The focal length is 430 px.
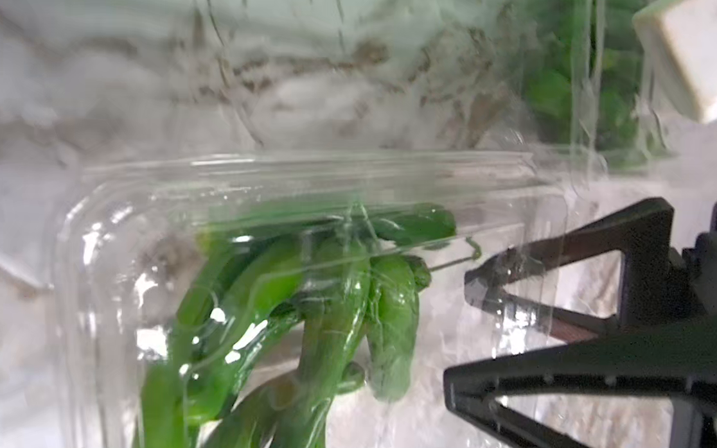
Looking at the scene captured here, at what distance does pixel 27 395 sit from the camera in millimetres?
148

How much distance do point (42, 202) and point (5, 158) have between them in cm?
1.8

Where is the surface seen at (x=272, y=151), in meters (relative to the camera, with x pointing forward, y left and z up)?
(0.190, 0.039, 0.030)

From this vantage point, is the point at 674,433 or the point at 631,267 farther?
the point at 631,267

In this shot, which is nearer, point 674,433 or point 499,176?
point 674,433

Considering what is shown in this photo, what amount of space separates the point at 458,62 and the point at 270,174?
12.1 centimetres

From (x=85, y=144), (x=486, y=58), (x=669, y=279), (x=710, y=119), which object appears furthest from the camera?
(x=486, y=58)

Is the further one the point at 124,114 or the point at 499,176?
the point at 499,176

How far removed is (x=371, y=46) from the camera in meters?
0.211

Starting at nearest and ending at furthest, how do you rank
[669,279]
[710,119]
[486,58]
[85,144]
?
[710,119], [85,144], [669,279], [486,58]

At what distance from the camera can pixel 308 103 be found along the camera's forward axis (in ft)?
0.644

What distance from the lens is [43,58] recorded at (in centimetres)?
14.2

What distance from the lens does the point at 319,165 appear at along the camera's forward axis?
0.201 meters

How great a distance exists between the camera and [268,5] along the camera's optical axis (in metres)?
0.182

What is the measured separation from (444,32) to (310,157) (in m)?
0.098

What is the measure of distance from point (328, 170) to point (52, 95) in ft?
0.375

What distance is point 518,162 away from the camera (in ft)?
0.883

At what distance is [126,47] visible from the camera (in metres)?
0.155

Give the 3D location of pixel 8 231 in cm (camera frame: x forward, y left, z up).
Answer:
(14.1, 12.6, -0.2)

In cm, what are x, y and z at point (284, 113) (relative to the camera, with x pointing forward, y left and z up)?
(19.1, 3.4, 4.6)

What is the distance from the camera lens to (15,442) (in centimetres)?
14.7

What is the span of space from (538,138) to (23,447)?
29.6 cm
